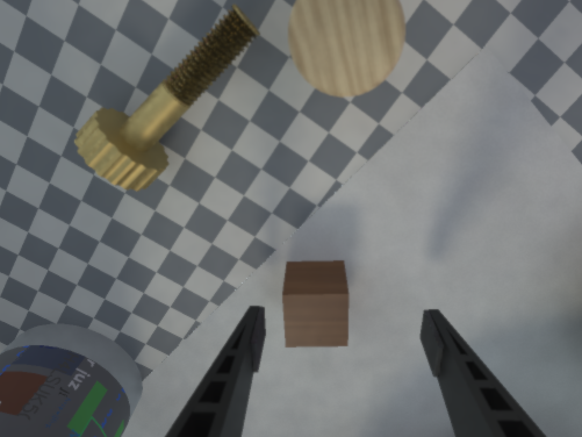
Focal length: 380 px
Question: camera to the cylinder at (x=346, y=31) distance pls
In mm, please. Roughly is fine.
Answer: 79

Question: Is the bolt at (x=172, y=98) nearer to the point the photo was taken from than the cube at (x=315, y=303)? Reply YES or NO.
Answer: YES.

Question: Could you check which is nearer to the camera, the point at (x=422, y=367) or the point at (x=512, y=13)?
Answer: point at (x=512, y=13)

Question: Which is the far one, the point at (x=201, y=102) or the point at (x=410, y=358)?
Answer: point at (x=410, y=358)

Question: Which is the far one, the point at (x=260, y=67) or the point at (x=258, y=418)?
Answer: point at (x=258, y=418)

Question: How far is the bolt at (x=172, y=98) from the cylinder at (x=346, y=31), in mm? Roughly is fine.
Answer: 68

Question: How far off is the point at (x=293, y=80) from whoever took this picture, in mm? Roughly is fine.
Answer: 140

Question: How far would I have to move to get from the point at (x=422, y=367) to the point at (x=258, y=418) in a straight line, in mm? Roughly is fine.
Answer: 94

